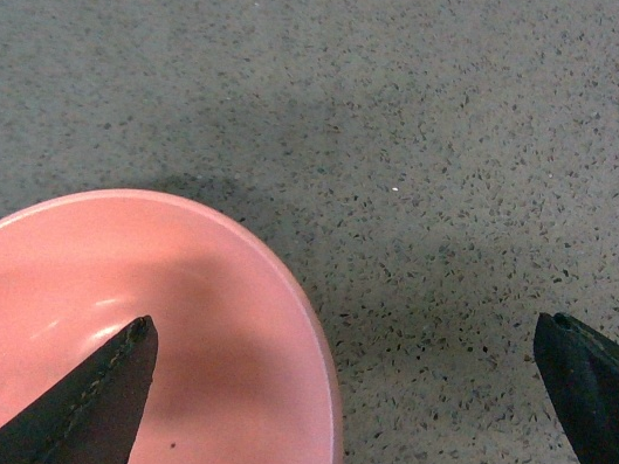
Operator: Would you say the point at 185,193 sits under 10 centimeters away from the camera? True or false?
Robot: false
Operator: Tell me the distance between the camera and the point at 482,382.
Robot: It's about 16.9 centimeters away.
Operator: Please report the distance between the lens and the point at 365,207.
Robot: Roughly 19.6 centimeters.
Operator: Going by depth from the camera, is the point at 463,192 the nearer one relative to the point at 201,68? True or false?
Robot: true
Operator: Which of these is closer to the viewer: the point at 225,167 or the point at 102,43?
Robot: The point at 225,167 is closer.
Operator: How far is the point at 102,43 away from the point at 365,207?
Robot: Somewhere around 16.6 centimeters.
